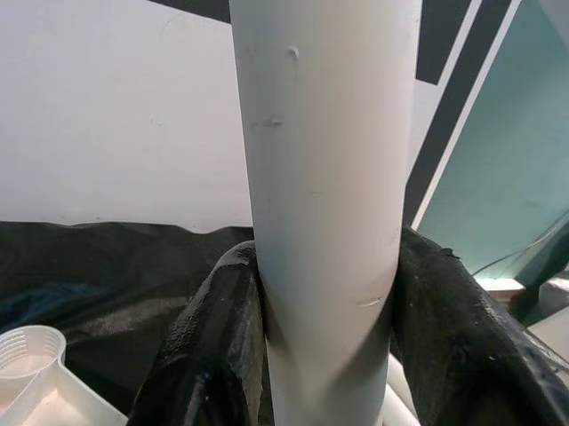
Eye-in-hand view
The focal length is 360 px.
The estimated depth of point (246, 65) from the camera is 6.5 cm.
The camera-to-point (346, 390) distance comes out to 8.2 cm.
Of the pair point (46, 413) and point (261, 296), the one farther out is point (46, 413).
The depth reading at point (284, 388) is 8.8 cm.
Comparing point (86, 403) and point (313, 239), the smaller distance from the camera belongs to point (313, 239).
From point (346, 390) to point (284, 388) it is 1.6 cm.
